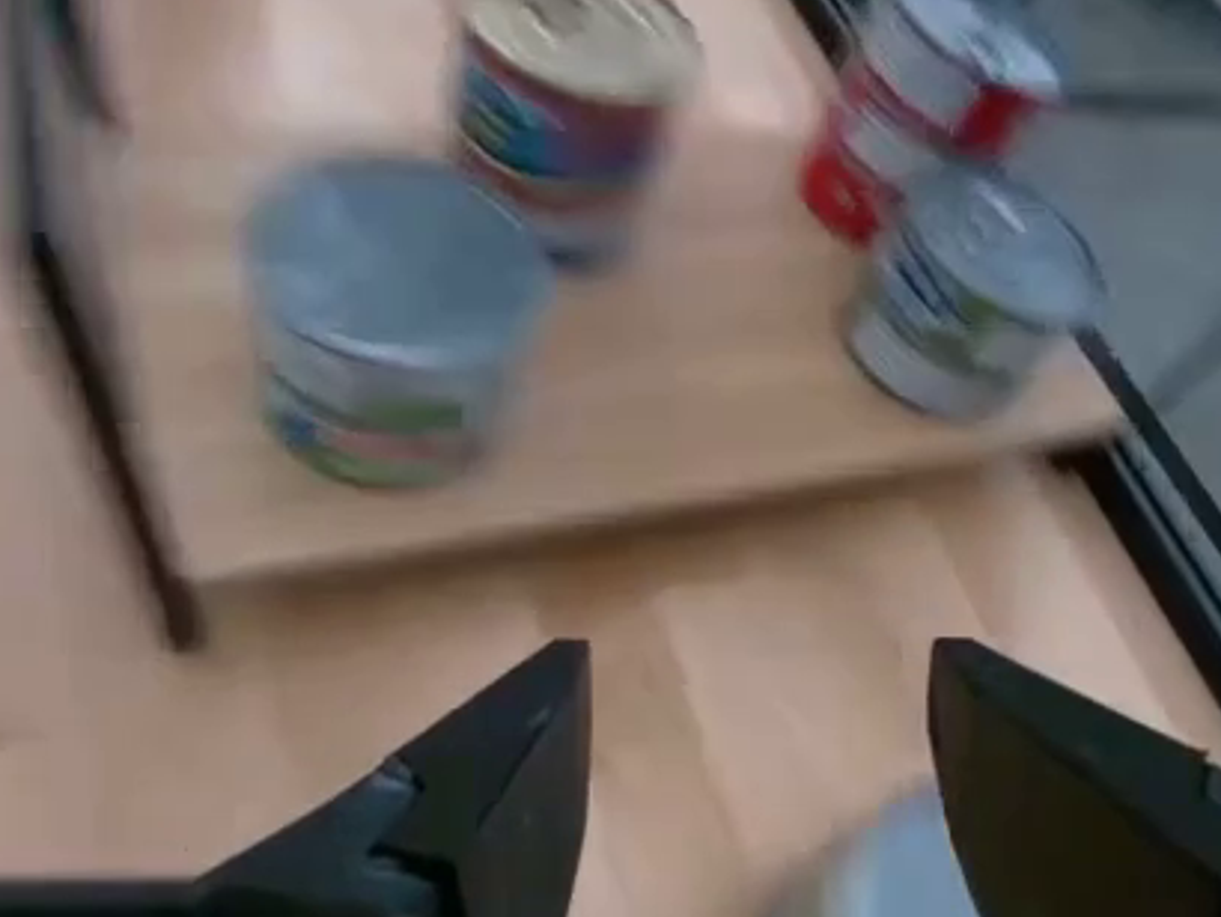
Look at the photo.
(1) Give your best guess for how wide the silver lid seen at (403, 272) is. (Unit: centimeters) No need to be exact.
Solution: 8 centimeters
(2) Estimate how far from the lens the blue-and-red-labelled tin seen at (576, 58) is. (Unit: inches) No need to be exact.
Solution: 13 inches
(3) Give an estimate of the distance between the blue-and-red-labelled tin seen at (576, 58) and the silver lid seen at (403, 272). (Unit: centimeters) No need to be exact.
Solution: 11 centimeters
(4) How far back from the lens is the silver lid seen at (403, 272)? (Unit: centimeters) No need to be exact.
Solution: 28 centimeters
